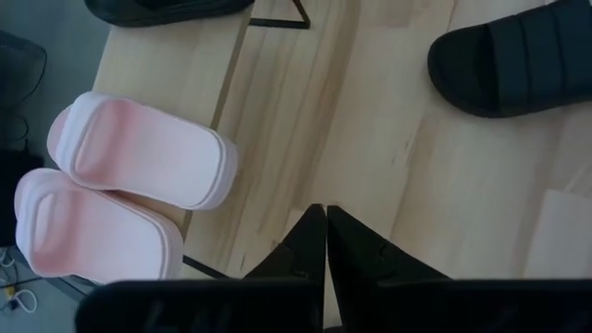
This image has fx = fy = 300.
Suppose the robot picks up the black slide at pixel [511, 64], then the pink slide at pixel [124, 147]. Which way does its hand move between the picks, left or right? left
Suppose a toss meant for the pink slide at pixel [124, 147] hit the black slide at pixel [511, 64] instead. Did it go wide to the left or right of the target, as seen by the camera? right
